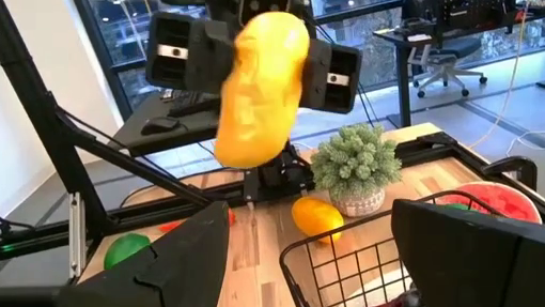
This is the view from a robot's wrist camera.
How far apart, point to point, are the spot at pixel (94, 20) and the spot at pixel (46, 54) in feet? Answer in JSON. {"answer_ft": 1.9}
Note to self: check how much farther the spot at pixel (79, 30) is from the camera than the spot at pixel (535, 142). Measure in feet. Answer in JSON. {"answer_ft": 3.5}
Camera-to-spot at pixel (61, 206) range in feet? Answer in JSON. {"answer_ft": 10.0}
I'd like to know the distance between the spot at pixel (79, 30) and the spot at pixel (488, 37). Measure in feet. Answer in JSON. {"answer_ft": 13.7}
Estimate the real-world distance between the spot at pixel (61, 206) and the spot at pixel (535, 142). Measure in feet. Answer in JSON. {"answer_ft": 12.5}
